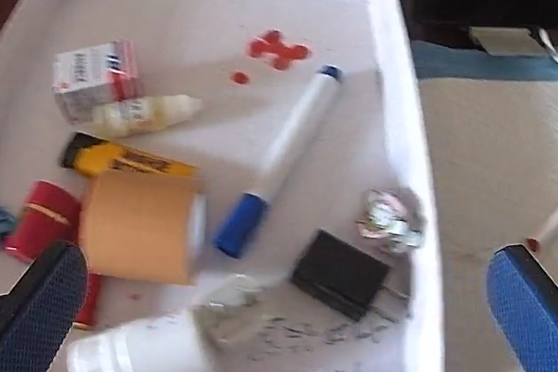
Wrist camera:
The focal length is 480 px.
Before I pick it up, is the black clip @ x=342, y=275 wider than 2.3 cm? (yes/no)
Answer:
yes
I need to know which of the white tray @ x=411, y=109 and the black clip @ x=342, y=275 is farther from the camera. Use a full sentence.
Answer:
From the camera's viewpoint, the farther of the white tray @ x=411, y=109 and the black clip @ x=342, y=275 is the white tray.
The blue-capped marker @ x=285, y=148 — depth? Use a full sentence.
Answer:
In this image, the depth of the blue-capped marker @ x=285, y=148 is roughly 0.26 m.
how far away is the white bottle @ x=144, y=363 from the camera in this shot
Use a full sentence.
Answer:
The white bottle @ x=144, y=363 appears at a camera distance of 0.17 m.
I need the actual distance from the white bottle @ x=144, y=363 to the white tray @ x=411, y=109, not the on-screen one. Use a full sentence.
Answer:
The straight-line distance between the white bottle @ x=144, y=363 and the white tray @ x=411, y=109 is 0.19 m.
